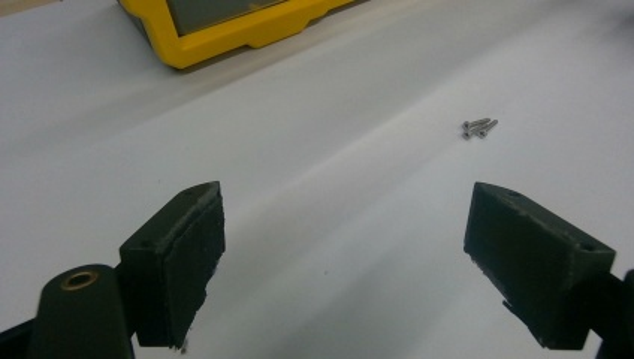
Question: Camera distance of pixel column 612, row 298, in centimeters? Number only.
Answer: 6.4

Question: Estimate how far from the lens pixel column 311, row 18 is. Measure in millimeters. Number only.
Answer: 300

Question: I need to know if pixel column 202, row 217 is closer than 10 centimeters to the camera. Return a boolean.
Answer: True

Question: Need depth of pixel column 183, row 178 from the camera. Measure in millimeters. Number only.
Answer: 213

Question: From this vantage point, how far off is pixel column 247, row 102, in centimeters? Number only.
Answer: 25.4

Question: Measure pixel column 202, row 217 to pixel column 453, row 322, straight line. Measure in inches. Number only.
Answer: 5.9

